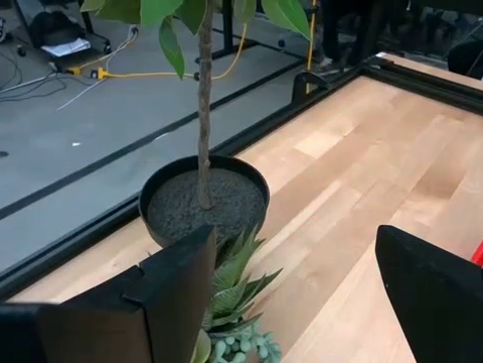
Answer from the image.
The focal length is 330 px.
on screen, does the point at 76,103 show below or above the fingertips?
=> The point at 76,103 appears above the fingertips in the image.
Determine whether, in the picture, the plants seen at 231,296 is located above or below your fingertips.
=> The plants seen at 231,296 appears below the fingertips in the picture.
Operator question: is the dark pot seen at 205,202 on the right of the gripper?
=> Nope.
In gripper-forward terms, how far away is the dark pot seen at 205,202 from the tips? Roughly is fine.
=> Approx. 19 centimeters.
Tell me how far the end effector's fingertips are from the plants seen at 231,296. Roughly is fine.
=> I estimate 14 centimeters.
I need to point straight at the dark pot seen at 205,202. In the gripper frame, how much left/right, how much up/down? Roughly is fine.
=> It's 6 centimeters left and 6 centimeters down.
